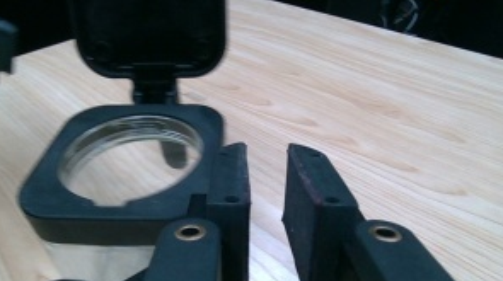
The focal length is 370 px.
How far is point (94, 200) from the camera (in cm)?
12.8
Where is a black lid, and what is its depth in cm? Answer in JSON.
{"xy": [145, 2], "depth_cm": 16.5}
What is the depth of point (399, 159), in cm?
26.7
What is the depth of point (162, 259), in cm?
6.4
